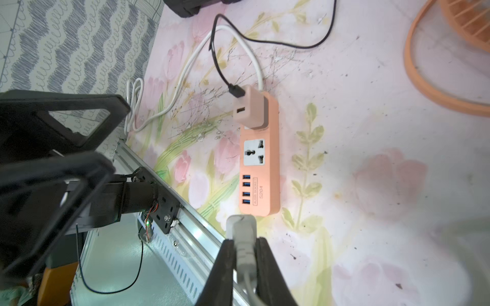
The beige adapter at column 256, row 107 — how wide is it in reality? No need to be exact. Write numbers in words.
Five centimetres.

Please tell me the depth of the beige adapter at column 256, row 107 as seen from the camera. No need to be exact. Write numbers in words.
Twenty-one centimetres.

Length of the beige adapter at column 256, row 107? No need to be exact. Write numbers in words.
Fifteen centimetres.

